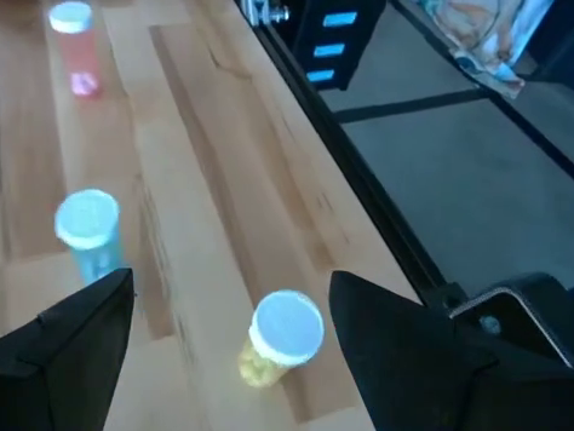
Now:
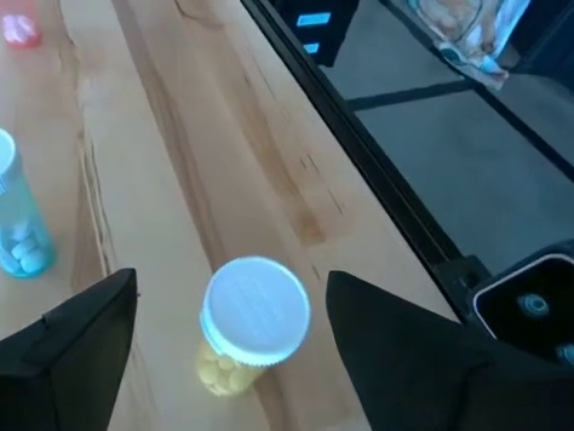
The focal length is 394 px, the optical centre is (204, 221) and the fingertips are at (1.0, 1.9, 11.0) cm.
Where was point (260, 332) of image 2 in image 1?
[290, 343]
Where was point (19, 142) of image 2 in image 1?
[92, 182]
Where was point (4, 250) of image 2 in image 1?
[92, 275]
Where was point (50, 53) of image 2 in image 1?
[110, 104]
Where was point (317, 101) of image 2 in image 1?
[331, 145]
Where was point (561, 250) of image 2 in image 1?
[510, 286]
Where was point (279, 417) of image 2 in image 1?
[299, 404]
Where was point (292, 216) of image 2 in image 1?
[309, 247]
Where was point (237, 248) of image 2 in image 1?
[267, 276]
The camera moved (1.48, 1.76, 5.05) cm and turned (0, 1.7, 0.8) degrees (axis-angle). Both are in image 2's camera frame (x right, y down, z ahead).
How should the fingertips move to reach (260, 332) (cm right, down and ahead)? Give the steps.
Match in image 1: (290, 343)
Lens distortion: small
Corrected for the turn = (290, 343) rotated by (0, -1.7, -0.8) degrees = (280, 341)
Disparity in x = 280 - 260 = 20 px
Pixels from centre = 280 - 204 = 76 px
Depth = (focal length * move right - pixels from centre * move ahead) / disparity = (394 * 1.48 - 76 * 5.05) / 20 = (583.12 - 383.8) / 20 = 199.32 / 20 = 10.0 cm
Right of the camera = (x - centre x) * depth / focal length = (260 - 204) * 10.0 / 394 = 1.4 cm
Down from the camera = (y - centre y) * depth / focal length = (332 - 221) * 10.0 / 394 = 2.8 cm
Offset = (right, down, depth) - fingertips = (1.4, 2.8, 10.0) - (1.0, 1.9, 11.0) = (0.4, 0.9, -1.0) cm
Between the fingers? yes
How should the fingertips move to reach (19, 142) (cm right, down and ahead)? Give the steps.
Match in image 1: (92, 182)
Lens distortion: small
Corrected for the turn = (92, 182) rotated by (0, -1.7, -0.8) degrees = (79, 183)
Disparity in x = 79 - 19 = 60 px
Pixels from centre = 79 - 204 = -125 px
Depth = (focal length * move right - pixels from centre * move ahead) / disparity = (394 * 1.48 - (-125) * 5.05) / 60 = (583.12 - (-631.25)) / 60 = 1214.37 / 60 = 20.2 cm
Right of the camera = (x - centre x) * depth / focal length = (19 - 204) * 20.2 / 394 = -9.5 cm
Down from the camera = (y - centre y) * depth / focal length = (142 - 221) * 20.2 / 394 = -4.1 cm
Offset = (right, down, depth) - fingertips = (-9.5, -4.1, 20.2) - (1.0, 1.9, 11.0) = (-10.5, -6.0, 9.2) cm
Between the fingers? no
